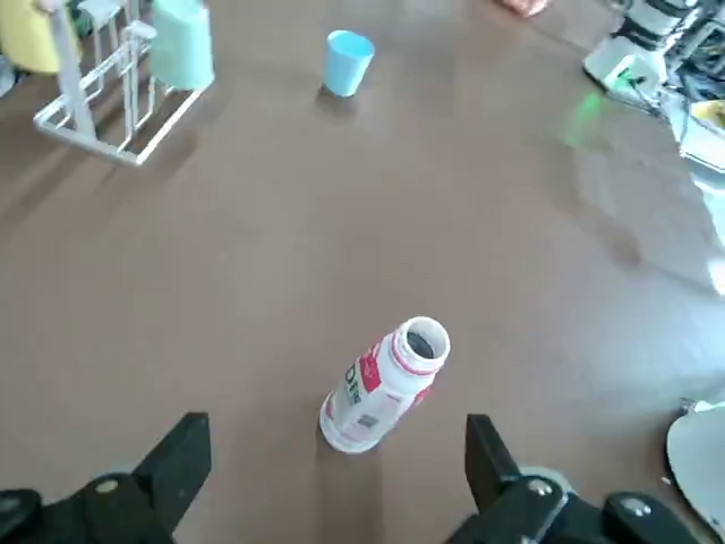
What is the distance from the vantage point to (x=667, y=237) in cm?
83.7

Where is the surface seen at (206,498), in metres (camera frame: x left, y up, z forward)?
(0.137, -0.191, 0.379)

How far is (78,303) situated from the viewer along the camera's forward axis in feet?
1.436

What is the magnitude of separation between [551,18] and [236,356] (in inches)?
56.02

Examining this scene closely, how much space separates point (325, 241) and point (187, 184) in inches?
7.55

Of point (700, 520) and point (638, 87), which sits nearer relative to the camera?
point (700, 520)

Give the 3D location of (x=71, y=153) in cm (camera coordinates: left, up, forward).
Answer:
(35.9, 15.3, 53.5)

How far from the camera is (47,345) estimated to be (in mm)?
408

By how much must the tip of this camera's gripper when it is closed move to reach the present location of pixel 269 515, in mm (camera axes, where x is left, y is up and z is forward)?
(76, -159, 230)

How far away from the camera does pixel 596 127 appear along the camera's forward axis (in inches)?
39.67

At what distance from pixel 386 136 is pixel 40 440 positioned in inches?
24.38

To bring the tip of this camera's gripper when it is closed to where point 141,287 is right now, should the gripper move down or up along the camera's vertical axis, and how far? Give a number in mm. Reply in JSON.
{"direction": "up", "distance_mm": 41}

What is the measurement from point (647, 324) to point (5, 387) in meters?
0.810

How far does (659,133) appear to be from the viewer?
3.602 feet

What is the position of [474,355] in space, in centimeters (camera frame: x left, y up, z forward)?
(-13.7, -9.6, 54.9)

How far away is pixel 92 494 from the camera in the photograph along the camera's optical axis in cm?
9.4

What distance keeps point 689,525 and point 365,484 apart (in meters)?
0.391

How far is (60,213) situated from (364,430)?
41.0 centimetres

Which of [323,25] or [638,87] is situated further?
[638,87]

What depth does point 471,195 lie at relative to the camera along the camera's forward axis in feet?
2.385

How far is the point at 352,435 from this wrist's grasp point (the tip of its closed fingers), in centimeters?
25.7

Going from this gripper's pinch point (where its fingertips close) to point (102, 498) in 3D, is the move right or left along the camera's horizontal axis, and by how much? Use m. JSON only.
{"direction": "left", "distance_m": 0.047}

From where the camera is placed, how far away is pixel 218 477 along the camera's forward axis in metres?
0.390

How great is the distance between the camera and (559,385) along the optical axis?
0.561 meters

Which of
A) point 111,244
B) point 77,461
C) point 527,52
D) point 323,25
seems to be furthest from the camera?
point 527,52

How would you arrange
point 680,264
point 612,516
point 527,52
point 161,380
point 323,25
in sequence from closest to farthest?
point 612,516 → point 161,380 → point 680,264 → point 323,25 → point 527,52

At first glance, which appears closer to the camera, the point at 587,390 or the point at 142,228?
the point at 142,228
